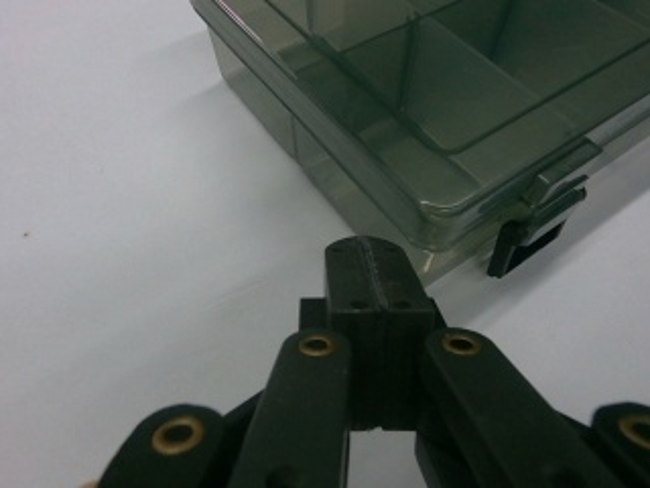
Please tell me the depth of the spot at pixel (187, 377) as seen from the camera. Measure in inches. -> Roughly 4.9 in.
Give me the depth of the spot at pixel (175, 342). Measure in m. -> Roughly 0.131 m.
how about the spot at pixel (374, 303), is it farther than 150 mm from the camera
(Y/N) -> N.
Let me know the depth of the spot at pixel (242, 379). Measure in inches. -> Roughly 4.9 in.
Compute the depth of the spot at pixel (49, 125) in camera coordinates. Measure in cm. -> Roughly 17.9 cm.
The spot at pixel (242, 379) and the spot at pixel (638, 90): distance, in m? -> Roughly 0.136 m.
